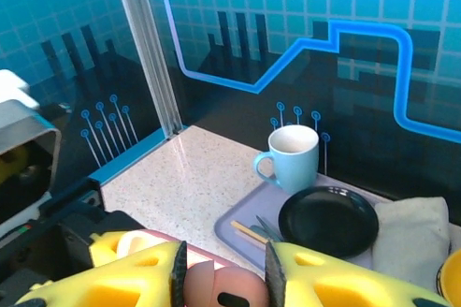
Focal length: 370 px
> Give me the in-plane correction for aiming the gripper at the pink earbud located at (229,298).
0.1 centimetres to the right; 0.2 centimetres down
